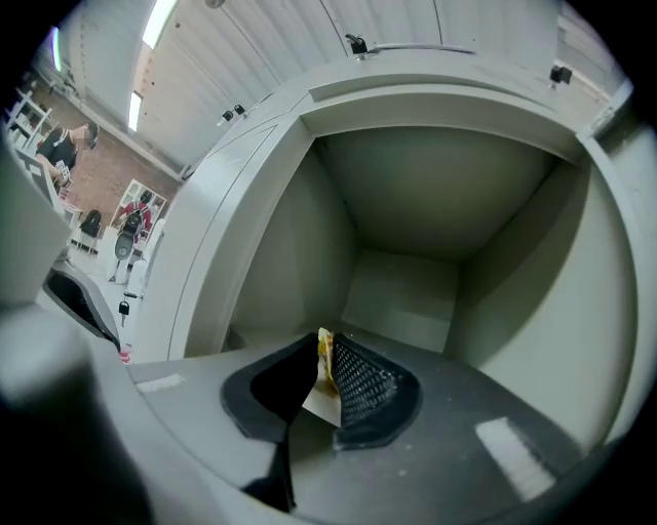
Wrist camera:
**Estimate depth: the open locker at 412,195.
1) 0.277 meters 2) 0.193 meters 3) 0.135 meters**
2

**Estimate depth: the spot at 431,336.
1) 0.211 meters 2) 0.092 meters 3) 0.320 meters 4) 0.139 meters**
3

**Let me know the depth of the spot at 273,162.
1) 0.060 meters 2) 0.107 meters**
2

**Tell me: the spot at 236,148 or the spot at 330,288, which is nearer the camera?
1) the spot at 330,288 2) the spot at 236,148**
2

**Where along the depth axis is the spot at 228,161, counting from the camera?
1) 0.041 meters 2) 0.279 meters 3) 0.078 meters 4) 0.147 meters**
4

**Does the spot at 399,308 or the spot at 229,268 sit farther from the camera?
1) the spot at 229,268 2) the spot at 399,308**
2

